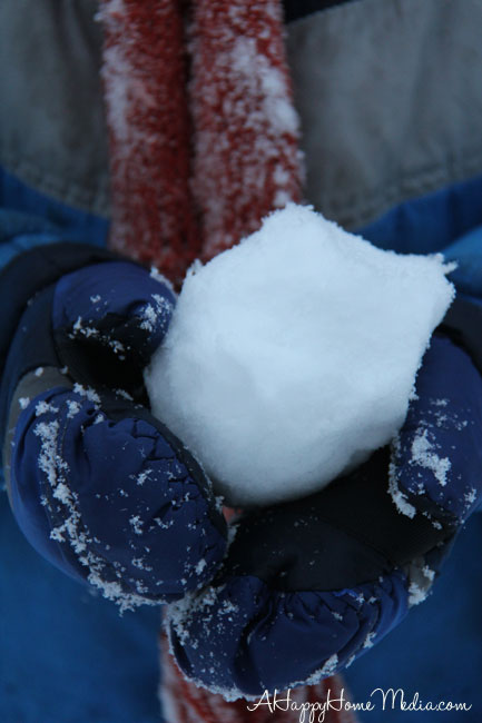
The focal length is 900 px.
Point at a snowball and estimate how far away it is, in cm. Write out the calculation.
Position in the image: (295, 354)
Edge pixels: (195, 454), (440, 256)
Span in pixels = √((440 − 195)² + (454 − 256)²) = 315 px
Physical span ≈ 11.0 cm
Distance = focal length × physical span ÷ span in pixels = 900 × 11.0 ÷ 315 = 31.4 cm
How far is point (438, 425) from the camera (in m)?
0.320
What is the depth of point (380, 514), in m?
0.323
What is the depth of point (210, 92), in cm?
41.3
